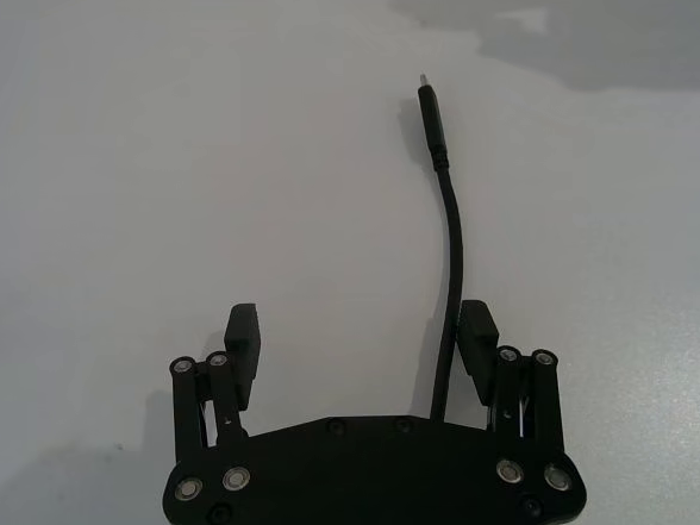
> Estimate depth: pixel (451, 143). [inches] Number only.
9.4
> farther from camera: the small flat plug at (429, 108) than pixel (327, 507)?
yes
> Next: depth of pixel (279, 320) minus depth of pixel (416, 442). [inches] Number only.
3.2
> Okay, pixel (661, 430) versus pixel (107, 182): which one's closer to the camera?
pixel (661, 430)
> So how far away from us is pixel (61, 267) in this picture (inches)? Number only.
8.0
> Find the real distance, not the image one, between pixel (451, 143) and the small flat plug at (429, 108). [inches] Number only.
0.8
